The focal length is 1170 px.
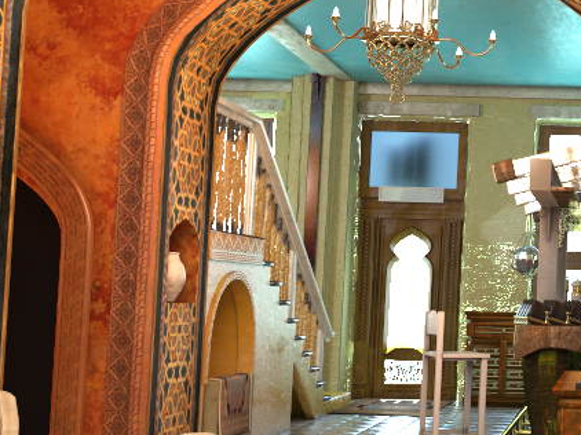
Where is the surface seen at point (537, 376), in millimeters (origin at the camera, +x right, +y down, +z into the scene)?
(2077, 1351, 9769)

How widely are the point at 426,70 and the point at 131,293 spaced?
7508 mm

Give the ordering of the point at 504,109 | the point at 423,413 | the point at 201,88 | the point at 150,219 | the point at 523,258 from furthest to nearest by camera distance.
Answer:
1. the point at 504,109
2. the point at 523,258
3. the point at 423,413
4. the point at 201,88
5. the point at 150,219

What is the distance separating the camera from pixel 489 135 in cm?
1636

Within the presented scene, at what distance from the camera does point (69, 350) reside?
9255 millimetres

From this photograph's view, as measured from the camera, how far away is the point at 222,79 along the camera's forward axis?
33.8ft

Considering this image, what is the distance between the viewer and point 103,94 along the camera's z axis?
369 inches

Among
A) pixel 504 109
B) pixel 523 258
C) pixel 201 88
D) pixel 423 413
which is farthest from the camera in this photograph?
pixel 504 109

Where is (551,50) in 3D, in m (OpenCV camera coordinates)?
(3.02, -2.01, 13.78)

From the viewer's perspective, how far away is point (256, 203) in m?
11.9

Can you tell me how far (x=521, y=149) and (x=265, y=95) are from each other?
3.70 meters

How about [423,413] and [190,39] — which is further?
[423,413]

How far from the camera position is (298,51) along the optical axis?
14855 mm

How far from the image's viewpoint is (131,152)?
9.26 m

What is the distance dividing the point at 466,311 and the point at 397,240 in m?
1.72

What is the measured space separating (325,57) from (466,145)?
8.67 ft

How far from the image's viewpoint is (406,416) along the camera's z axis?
46.8ft

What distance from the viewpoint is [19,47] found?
23.7ft

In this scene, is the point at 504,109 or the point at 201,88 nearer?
the point at 201,88

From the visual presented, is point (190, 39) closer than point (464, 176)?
Yes

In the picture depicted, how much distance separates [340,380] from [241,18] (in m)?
7.77

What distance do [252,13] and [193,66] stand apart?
2.10 ft

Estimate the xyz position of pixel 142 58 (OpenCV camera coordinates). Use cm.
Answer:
(-105, -117, 929)
